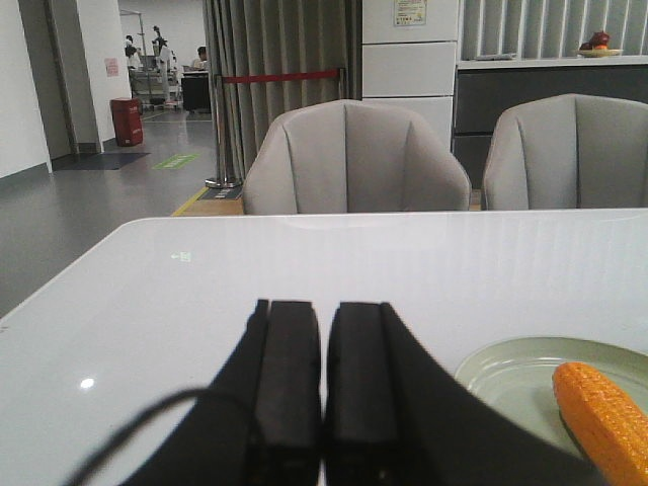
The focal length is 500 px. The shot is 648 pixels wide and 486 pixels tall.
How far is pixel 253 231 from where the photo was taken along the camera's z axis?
0.837 m

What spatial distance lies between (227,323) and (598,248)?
0.519 m

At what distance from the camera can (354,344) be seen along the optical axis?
0.096 meters

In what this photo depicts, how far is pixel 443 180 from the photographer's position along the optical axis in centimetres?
107.2

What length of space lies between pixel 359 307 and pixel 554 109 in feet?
3.944

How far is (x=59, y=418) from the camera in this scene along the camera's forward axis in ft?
1.347

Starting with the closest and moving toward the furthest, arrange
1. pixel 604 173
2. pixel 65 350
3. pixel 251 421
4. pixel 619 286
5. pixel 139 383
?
pixel 251 421, pixel 139 383, pixel 65 350, pixel 619 286, pixel 604 173

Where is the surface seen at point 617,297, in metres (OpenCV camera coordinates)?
(0.328, 0.086, 0.562)

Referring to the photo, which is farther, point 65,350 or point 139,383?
point 65,350

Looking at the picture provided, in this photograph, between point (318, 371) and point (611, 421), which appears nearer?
point (318, 371)

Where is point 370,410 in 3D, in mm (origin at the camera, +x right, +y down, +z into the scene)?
(7, 31, 81)

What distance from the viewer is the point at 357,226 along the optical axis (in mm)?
837

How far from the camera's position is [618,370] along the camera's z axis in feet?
1.343

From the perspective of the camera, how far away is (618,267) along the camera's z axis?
0.639 metres

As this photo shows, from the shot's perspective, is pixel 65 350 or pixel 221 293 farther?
pixel 221 293

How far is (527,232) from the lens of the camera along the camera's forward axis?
2.544 feet

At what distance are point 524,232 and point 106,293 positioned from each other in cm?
61.0

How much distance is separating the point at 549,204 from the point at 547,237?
1.450 feet

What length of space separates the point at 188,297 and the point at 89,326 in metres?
0.113

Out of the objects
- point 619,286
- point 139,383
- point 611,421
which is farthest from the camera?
point 619,286

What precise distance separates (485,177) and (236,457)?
3.574 ft

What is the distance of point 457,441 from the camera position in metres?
0.066

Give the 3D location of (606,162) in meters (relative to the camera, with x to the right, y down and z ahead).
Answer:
(0.637, -0.131, 1.130)
